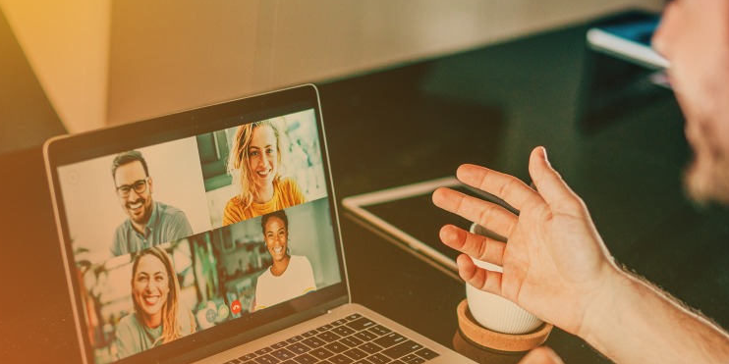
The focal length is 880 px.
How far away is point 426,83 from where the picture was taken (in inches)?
93.1

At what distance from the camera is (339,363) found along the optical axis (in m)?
1.01

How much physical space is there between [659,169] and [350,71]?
201 cm

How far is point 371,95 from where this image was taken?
198cm

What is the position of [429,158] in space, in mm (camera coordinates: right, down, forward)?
(129, -47, 1744)

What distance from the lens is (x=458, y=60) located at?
3124mm

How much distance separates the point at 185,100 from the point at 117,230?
2408mm

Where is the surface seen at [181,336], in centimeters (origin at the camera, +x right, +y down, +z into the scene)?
(-20, 17, 96)

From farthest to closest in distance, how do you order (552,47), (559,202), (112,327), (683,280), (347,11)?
(347,11)
(552,47)
(683,280)
(559,202)
(112,327)

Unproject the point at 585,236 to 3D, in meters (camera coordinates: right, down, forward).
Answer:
(0.26, 0.07, 1.06)

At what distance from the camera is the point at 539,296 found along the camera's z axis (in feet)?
3.56

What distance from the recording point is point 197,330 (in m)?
0.98

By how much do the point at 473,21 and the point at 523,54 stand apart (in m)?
1.36

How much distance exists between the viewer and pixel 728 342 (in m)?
1.03

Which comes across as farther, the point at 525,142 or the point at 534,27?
the point at 534,27

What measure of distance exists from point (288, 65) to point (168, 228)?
2585 millimetres

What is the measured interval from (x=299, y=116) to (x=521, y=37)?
2.22m

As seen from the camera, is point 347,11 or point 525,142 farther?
point 347,11

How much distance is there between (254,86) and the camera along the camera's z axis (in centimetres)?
342

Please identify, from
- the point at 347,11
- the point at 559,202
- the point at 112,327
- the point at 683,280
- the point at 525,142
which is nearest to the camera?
the point at 112,327

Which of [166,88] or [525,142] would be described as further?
[166,88]

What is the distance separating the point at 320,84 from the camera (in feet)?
6.68

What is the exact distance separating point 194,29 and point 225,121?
2257mm
